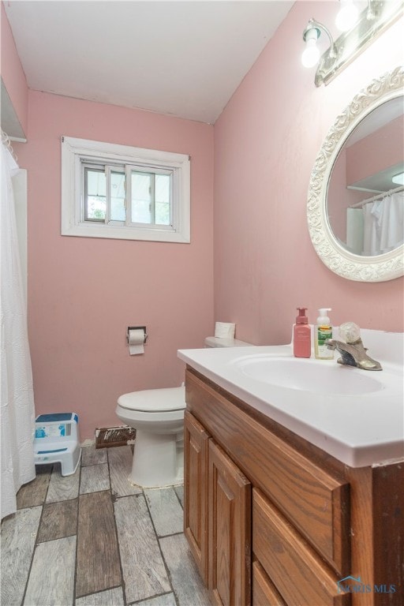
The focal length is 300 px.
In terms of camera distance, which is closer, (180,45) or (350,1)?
(350,1)

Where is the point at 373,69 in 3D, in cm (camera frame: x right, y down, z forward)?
(56, -76, 99)

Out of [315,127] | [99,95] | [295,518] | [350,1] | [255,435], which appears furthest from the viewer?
[99,95]

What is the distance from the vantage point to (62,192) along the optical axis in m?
2.03

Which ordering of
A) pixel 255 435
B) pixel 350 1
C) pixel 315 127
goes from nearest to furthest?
pixel 255 435 → pixel 350 1 → pixel 315 127

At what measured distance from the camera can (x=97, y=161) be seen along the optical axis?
216cm

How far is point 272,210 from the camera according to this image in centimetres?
157

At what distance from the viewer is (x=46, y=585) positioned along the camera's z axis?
1062 mm

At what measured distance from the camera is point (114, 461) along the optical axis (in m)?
1.89

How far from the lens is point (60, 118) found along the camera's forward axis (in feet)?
6.69

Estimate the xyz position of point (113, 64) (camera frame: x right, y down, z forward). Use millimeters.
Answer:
(-519, -1396, 1779)

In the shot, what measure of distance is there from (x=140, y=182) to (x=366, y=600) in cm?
242

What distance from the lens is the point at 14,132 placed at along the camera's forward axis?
1.89 m

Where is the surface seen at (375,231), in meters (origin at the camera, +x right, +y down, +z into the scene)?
(0.56, -0.23, 0.99)

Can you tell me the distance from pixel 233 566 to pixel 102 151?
232cm

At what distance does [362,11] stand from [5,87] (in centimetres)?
158

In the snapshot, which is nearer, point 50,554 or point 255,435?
point 255,435

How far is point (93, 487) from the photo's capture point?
1628 millimetres

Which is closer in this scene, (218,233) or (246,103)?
(246,103)

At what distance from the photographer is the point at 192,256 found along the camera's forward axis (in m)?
2.35

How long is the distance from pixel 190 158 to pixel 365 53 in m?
1.49

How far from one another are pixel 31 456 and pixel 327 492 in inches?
68.3

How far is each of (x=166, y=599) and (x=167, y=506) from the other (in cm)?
46
